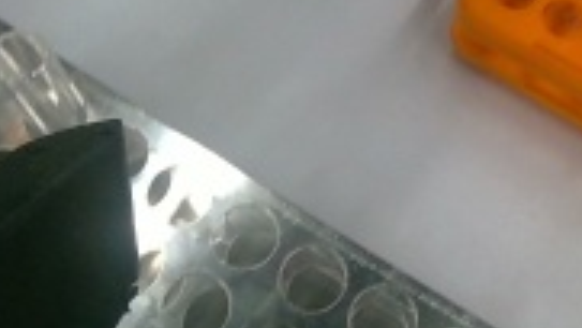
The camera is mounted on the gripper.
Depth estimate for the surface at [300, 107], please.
0.300 meters
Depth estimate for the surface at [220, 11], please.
0.317 meters
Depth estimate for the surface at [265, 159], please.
0.294 meters
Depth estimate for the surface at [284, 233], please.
0.210 meters
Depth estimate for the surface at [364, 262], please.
0.206 meters
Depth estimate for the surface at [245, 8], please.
0.317 meters
